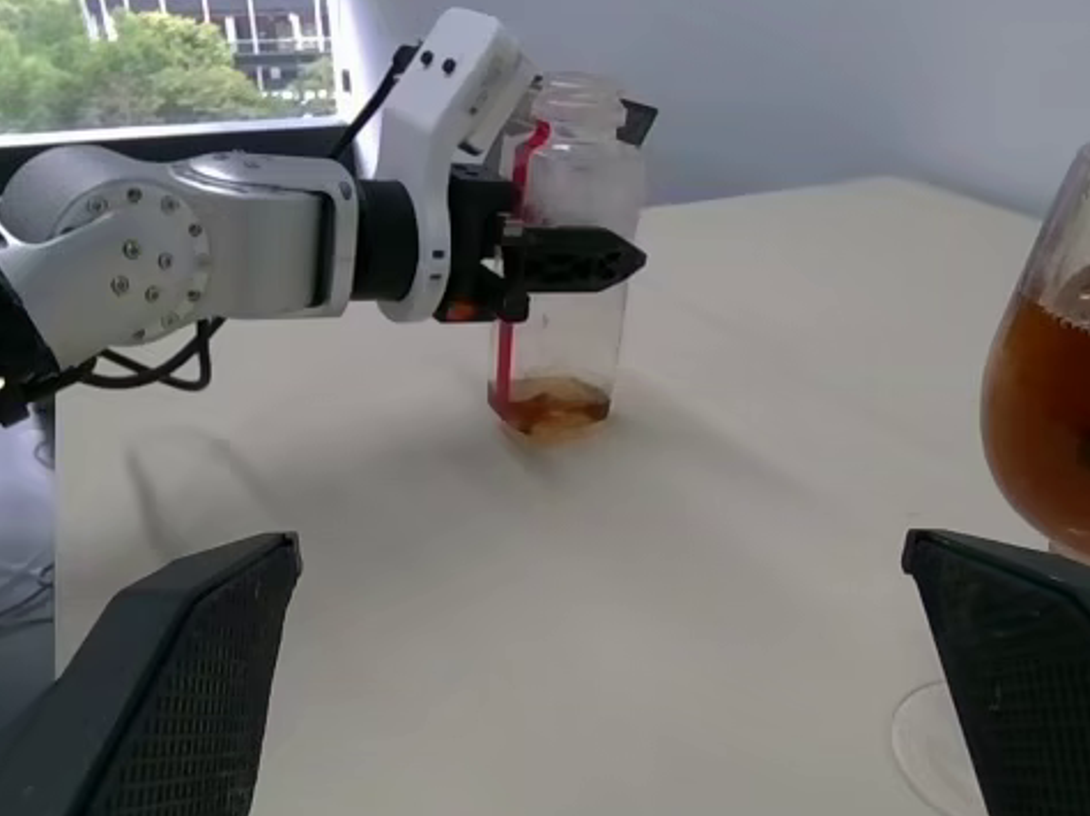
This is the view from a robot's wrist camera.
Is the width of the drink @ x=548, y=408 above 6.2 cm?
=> No.
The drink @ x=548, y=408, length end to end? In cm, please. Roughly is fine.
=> I make the drink @ x=548, y=408 about 6 cm.
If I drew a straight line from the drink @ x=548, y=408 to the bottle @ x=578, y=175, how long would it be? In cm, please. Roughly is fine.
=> Around 11 cm, point to point.
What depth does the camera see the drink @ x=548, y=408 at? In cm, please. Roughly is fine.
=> Maybe 44 cm.
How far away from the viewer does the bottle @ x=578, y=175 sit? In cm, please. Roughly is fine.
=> It's about 38 cm away.
